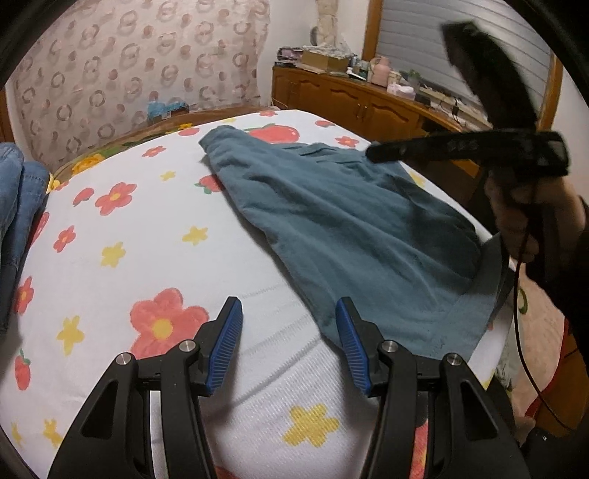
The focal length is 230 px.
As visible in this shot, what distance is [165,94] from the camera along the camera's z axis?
1323 mm

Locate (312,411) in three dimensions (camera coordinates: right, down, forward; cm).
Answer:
(1.2, 8.2, 9.3)

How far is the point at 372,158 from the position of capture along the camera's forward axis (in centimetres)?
18.2

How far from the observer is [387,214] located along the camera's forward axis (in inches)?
6.86

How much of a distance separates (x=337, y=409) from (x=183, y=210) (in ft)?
0.60

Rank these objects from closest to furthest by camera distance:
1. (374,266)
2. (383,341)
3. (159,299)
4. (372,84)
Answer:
(383,341) → (159,299) → (374,266) → (372,84)

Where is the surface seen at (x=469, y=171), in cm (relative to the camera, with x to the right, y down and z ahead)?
(88.1, -37.8, 80.3)

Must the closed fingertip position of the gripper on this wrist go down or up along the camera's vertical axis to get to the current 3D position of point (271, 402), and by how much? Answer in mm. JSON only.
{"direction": "down", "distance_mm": 42}

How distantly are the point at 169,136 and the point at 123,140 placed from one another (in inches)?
40.77

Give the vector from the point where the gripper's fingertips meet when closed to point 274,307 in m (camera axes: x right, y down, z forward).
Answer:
(-0.008, 0.000, 0.000)

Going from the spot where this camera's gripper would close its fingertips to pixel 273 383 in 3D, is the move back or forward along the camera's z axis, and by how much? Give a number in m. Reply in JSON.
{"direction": "back", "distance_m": 0.029}

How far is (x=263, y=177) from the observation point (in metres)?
0.18

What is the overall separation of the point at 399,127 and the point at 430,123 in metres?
0.18

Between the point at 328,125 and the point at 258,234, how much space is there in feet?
0.92

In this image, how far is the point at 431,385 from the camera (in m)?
0.06

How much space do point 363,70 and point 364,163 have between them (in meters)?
1.70

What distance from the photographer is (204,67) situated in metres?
1.33

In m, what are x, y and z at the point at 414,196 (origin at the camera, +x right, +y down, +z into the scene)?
(0.123, -0.051, 0.195)

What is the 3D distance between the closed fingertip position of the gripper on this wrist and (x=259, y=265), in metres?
0.04

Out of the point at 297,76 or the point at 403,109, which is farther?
the point at 297,76

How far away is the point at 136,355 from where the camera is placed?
0.10 meters

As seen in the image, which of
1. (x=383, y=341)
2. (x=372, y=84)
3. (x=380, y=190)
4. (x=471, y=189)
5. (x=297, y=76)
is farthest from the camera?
(x=297, y=76)

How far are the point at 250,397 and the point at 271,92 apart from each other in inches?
92.01

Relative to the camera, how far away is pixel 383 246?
0.493ft

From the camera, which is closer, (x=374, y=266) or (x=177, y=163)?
(x=374, y=266)

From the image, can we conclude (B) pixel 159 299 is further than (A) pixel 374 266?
No

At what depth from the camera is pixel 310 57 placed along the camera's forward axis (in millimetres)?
1305
